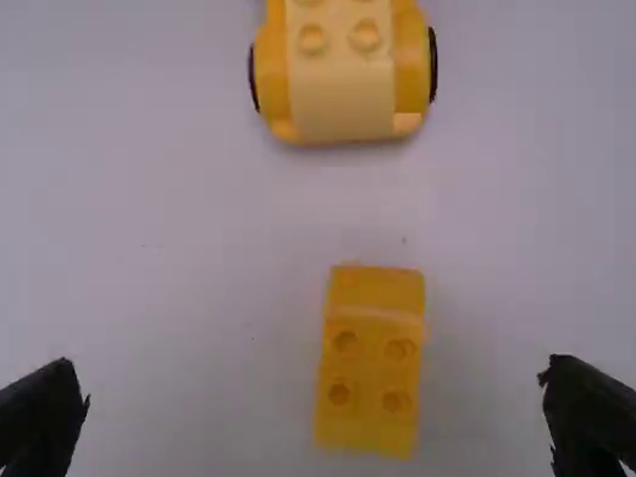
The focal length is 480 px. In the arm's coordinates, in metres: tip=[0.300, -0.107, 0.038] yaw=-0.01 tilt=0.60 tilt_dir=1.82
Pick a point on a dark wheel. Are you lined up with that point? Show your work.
Dark wheel: pixel (432, 38)
Going straight down, the gripper lands at: (344, 342)
Offset right in the picture ≈ 0.030 m
Offset up in the picture ≈ 0.095 m
Picture right, in the arm's axes = (cos(yaw), sin(yaw)) = (cos(-0.01), sin(-0.01)) = (1.000, -0.010)
Picture up, in the arm's axes = (-sin(yaw), cos(yaw)) = (0.010, 1.000)
Move = offset right * picture right + offset up * picture up = 0.030 * (1.000, -0.010) + 0.095 * (0.010, 1.000) = (0.031, 0.095) m
New position = tip + move = (0.300, -0.107) + (0.031, 0.095) = (0.331, -0.012) m
Length of the move = sqrt(0.031^2 + 0.095^2) = 0.100 m
Lined up (within 0.02 m)? 0.100 >= 0.02, so no
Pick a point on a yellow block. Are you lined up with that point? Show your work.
Yellow block: pixel (372, 325)
Going straight down, the gripper lands at: (344, 342)
Offset right in the picture ≈ 0.009 m
Offset up in the picture ≈ 0.006 m
Picture right, in the arm's axes = (cos(yaw), sin(yaw)) = (cos(-0.01), sin(-0.01)) = (1.000, -0.010)
Picture up, in the arm's axes = (-sin(yaw), cos(yaw)) = (0.010, 1.000)
Move = offset right * picture right + offset up * picture up = 0.009 * (1.000, -0.010) + 0.006 * (0.010, 1.000) = (0.009, 0.006) m
New position = tip + move = (0.300, -0.107) + (0.009, 0.006) = (0.309, -0.101) m
Length of the move = sqrt(0.009^2 + 0.006^2) = 0.011 m
Lined up (within 0.02 m)? 0.011 < 0.02, so yes
